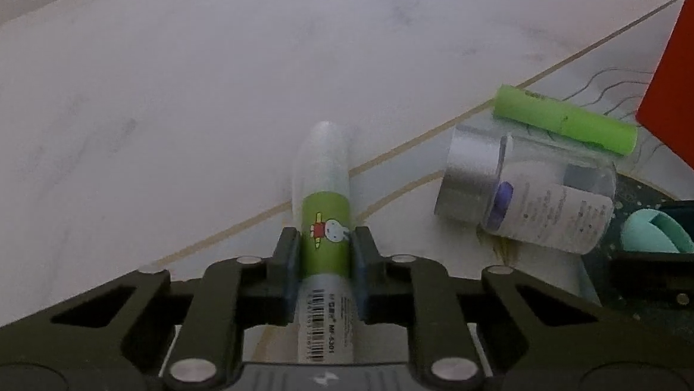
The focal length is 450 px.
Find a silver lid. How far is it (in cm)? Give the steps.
Pixel: (476, 152)
Opposite edges: (459, 219), (481, 130)
Size in the image = √((481 − 459)² + (219 − 130)²) = 92 px
Real size ≈ 3.5 cm
Distance from the camera = focal length × real size ÷ size in the image = 450 × 3.5 ÷ 92 = 17.1 cm
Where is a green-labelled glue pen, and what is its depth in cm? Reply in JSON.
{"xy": [562, 118], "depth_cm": 20.1}
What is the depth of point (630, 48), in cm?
26.6
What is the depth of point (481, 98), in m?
0.227
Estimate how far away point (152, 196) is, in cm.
18.6
